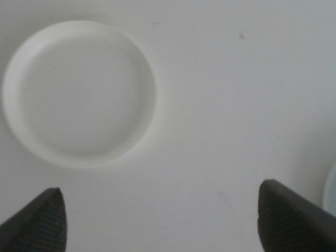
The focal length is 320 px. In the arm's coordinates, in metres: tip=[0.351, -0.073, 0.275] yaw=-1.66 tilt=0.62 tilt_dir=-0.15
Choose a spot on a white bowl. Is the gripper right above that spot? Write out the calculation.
White bowl: at (78, 91)
Going straight down, the gripper lands at: (152, 208)
Gap right in the image ≈ -0.088 m
Gap up in the image ≈ 0.142 m
Image right, in the arm's axes = (cos(yaw), sin(yaw)) = (cos(-1.66), sin(-1.66)) = (-0.089, -0.996)
Image up, in the arm's axes = (-sin(yaw), cos(yaw)) = (0.996, -0.089)
Move = gap right * image right + gap up * image up = -0.088 * (-0.089, -0.996) + 0.142 * (0.996, -0.089) = (0.149, 0.075) m
Goal = tip + move = (0.351, -0.073) + (0.149, 0.075) = (0.500, 0.002) m
Length of the move = sqrt(0.149^2 + 0.075^2) = 0.167 m
Lined up (within 0.02 m)? 0.167 >= 0.02, so no
